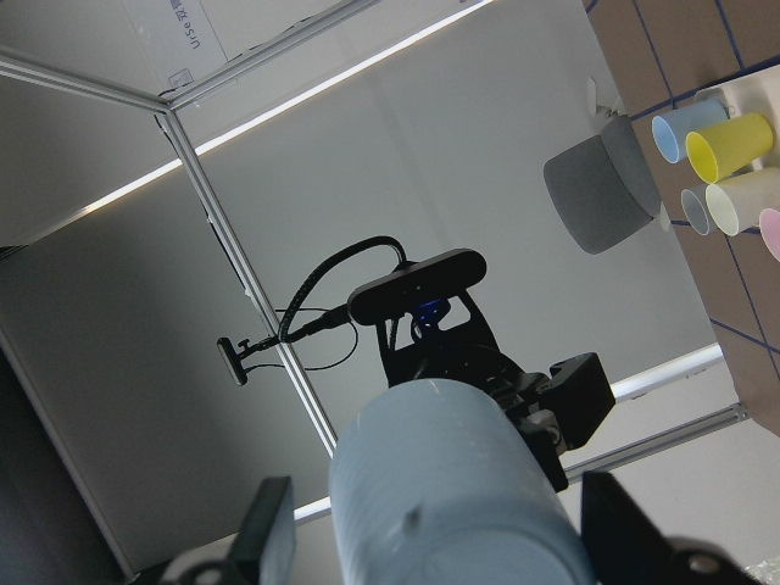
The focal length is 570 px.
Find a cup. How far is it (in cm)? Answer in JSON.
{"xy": [724, 146], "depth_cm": 73.1}
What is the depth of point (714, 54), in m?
0.784
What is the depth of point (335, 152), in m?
2.495
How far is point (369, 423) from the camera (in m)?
0.181
